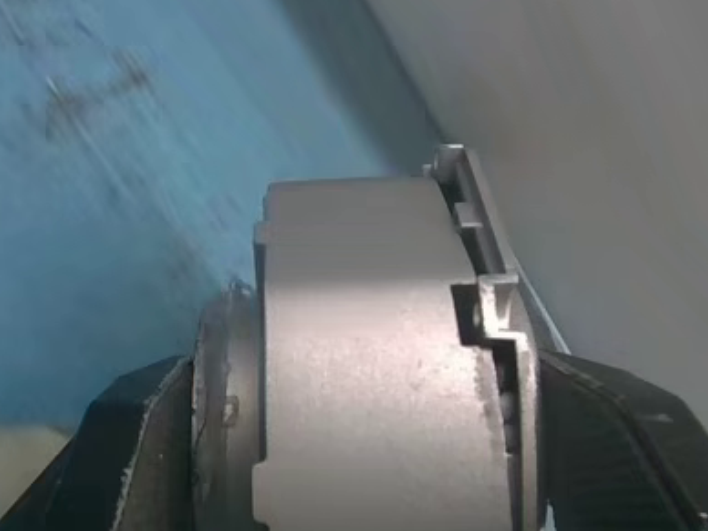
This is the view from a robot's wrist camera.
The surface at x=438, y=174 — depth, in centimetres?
approximately 12.3 cm
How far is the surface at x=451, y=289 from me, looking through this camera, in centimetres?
approximately 9.3 cm
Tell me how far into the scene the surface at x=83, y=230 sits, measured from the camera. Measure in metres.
approximately 0.136 m
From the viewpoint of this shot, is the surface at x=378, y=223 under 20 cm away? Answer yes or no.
yes
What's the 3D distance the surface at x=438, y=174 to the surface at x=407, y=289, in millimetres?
approximately 36 mm
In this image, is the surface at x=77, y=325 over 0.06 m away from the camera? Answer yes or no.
yes
